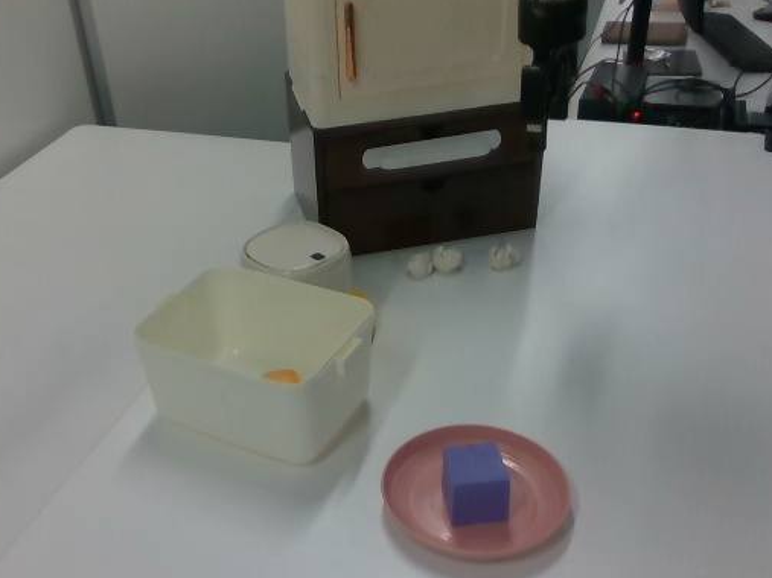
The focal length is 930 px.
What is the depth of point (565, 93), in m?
1.129
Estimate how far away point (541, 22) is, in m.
1.012
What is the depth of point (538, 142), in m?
1.074
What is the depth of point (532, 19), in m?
1.016
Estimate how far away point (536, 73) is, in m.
1.016
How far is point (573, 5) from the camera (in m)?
1.003
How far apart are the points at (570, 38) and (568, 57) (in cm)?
4.8
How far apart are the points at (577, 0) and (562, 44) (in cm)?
4.8
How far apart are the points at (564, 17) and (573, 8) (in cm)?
1.3
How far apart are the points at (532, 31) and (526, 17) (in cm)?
1.6
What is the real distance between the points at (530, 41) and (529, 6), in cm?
3.7
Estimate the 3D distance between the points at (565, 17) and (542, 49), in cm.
4.0
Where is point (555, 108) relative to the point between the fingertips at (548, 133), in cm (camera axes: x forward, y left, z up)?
2.4, -1.3, 3.6
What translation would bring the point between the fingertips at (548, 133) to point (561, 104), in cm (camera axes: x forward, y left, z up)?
1.7, -1.9, 4.0
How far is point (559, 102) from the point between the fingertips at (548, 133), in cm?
4.8
